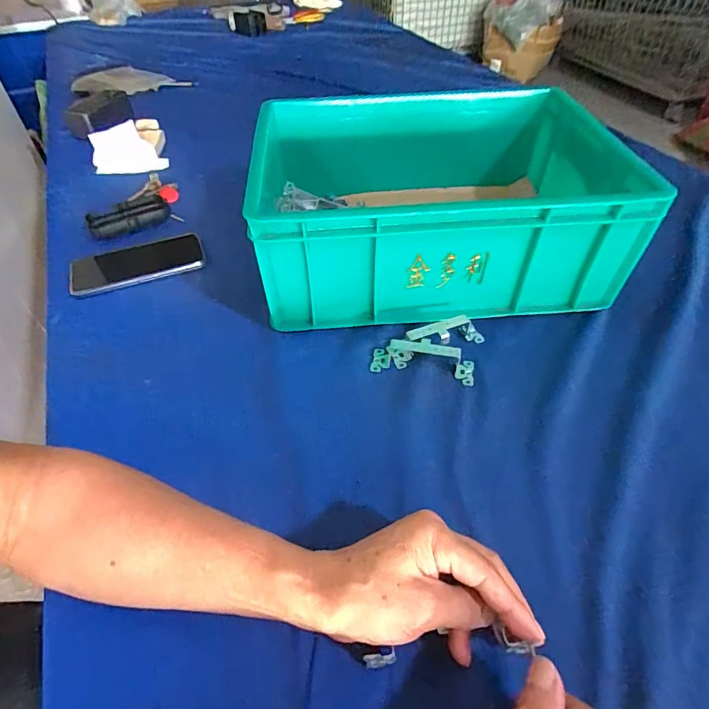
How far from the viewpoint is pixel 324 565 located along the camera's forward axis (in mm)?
280

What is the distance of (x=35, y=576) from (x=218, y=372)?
0.811 feet

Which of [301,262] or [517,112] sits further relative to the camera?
[517,112]

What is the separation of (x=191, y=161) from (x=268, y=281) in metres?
0.489

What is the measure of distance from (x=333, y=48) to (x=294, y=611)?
1468 millimetres

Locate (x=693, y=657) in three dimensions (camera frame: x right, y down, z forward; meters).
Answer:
(0.222, 0.198, 0.292)

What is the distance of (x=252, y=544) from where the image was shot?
0.294 m

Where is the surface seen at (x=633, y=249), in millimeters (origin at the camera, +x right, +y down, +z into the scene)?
(287, -108, 458)

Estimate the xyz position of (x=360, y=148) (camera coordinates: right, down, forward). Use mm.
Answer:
(9, -294, 637)

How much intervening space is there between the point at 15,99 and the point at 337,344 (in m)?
1.870

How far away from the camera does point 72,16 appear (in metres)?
1.636

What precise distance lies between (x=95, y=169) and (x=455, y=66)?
0.884 m

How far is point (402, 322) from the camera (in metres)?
0.509

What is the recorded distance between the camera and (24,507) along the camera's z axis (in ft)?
0.968

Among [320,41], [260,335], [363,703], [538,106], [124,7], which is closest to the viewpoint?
[363,703]

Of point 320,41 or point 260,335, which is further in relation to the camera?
point 320,41

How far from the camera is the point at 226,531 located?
0.985 feet

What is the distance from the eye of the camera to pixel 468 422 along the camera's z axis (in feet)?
1.402

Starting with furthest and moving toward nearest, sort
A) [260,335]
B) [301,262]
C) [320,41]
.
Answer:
[320,41] → [260,335] → [301,262]

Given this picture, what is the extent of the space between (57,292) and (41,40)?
1.556 metres

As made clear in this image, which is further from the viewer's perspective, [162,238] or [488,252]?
[162,238]

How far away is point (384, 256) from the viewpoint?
44.0 centimetres

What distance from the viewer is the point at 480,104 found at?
592 mm
